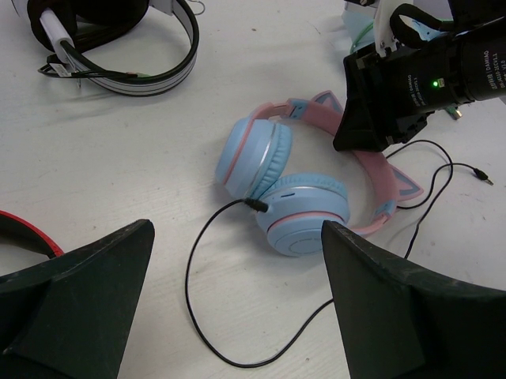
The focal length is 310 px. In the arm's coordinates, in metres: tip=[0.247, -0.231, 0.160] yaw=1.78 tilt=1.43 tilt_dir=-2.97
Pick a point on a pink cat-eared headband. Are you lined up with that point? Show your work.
Pink cat-eared headband: pixel (371, 169)
Going straight down, the gripper lands at: (197, 294)
Error right in the image ≈ 0.192 m
Error up in the image ≈ 0.152 m
Image right, in the arm's axes = (cos(yaw), sin(yaw)) = (cos(1.78), sin(1.78)) = (-0.208, 0.978)
Image up, in the arm's axes = (-sin(yaw), cos(yaw)) = (-0.978, -0.208)
Move = error right × image right + error up × image up = 0.192 × (-0.208, 0.978) + 0.152 × (-0.978, -0.208) = (-0.189, 0.156) m
Goal = tip + move = (0.247, -0.231) + (-0.189, 0.156) = (0.058, -0.075) m
Length of the move = √((-0.189)² + 0.156²) = 0.245 m
Lined up (within 0.02 m)? 0.245 ≥ 0.02, so no
